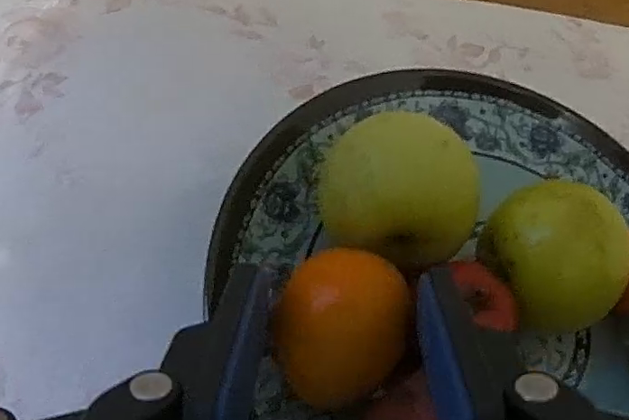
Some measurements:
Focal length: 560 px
### width of the orange @ [345, 306]?
(A) 0.061m (B) 0.030m (C) 0.245m (D) 0.122m
B

